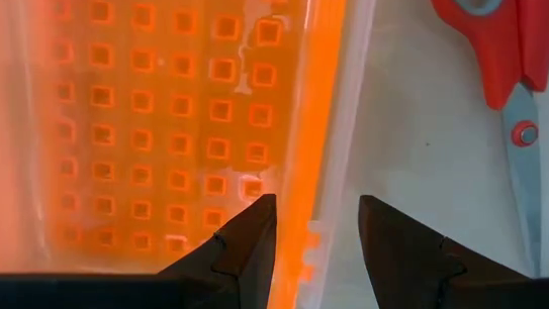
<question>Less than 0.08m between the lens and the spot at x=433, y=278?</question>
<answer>Yes</answer>
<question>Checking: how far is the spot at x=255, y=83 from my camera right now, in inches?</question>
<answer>Roughly 5.6in.</answer>
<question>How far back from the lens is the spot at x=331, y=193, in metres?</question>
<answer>Somewhere near 0.155m.</answer>
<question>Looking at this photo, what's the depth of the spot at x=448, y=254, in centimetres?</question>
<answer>It's 6.5cm away.</answer>
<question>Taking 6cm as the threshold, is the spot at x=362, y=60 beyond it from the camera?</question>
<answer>Yes</answer>
